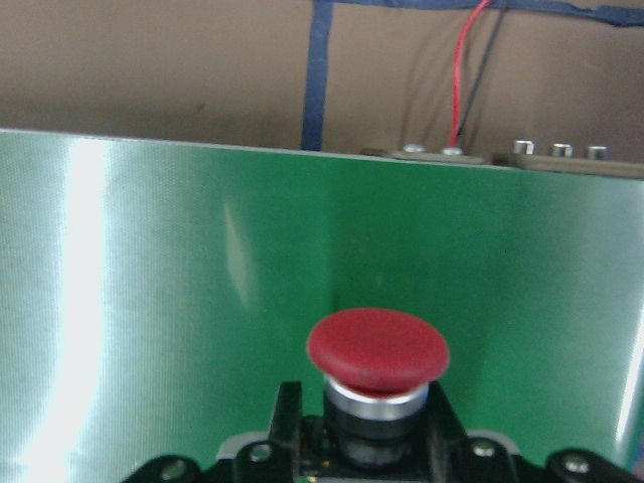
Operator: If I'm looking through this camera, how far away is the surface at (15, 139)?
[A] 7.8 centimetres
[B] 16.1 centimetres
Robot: [B]
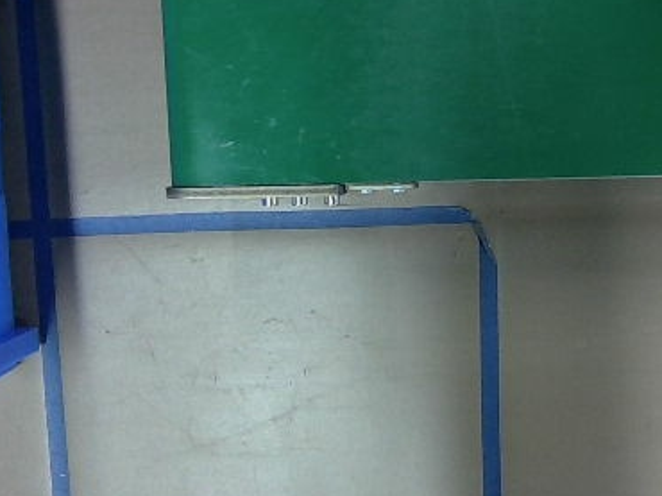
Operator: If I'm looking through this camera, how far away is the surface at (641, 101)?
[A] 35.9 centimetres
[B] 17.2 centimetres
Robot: [A]
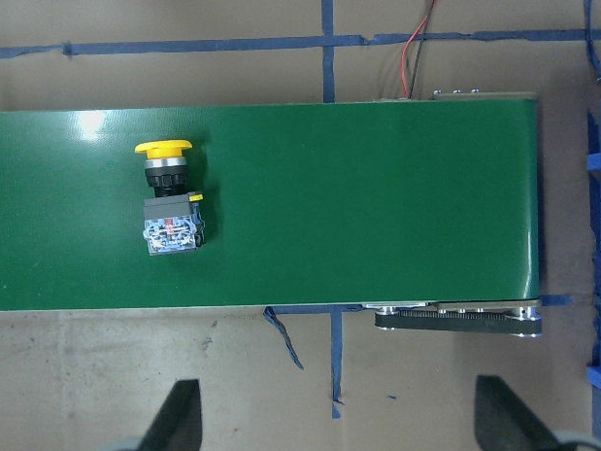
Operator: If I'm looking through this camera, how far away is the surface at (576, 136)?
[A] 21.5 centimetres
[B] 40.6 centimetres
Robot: [B]
